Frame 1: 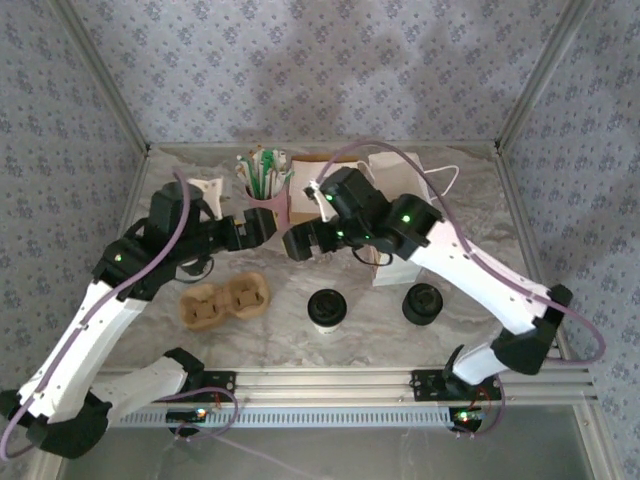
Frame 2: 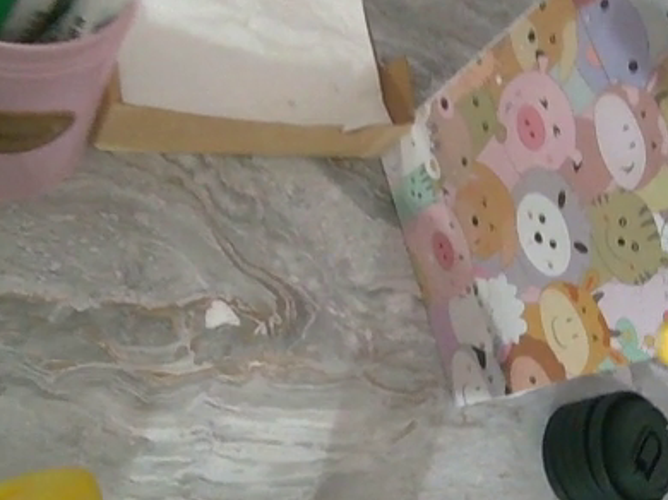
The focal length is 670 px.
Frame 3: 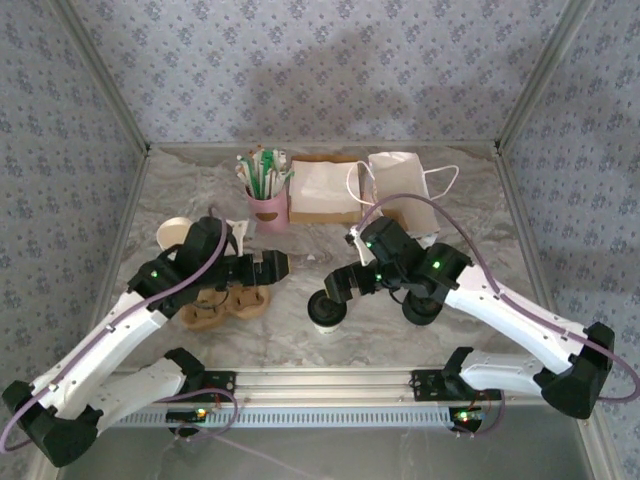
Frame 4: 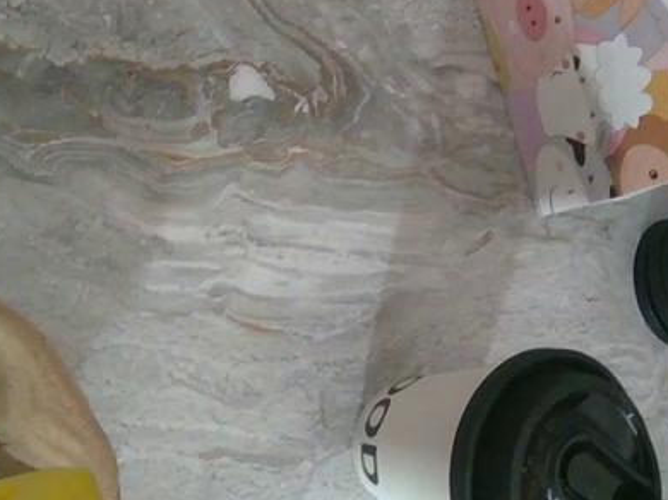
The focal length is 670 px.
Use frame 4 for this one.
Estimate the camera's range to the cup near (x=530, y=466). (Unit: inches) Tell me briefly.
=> 8.5 in.
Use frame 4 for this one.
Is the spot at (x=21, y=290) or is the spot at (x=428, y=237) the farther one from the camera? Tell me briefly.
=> The spot at (x=428, y=237).
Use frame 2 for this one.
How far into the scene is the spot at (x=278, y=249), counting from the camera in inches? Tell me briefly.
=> It's 18.3 in away.
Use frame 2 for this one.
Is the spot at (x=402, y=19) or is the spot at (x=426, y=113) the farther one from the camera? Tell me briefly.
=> The spot at (x=402, y=19), by depth.
